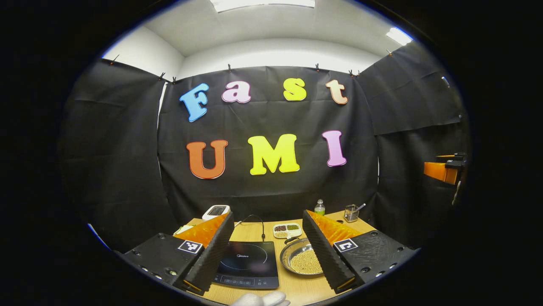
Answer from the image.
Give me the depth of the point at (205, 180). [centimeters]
approximately 85.5cm
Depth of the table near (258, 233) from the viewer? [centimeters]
approximately 64.8cm
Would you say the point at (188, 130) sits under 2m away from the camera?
yes
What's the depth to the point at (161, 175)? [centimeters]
approximately 80.4cm
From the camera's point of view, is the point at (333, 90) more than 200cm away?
no
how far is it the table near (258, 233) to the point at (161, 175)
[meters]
approximately 0.860m
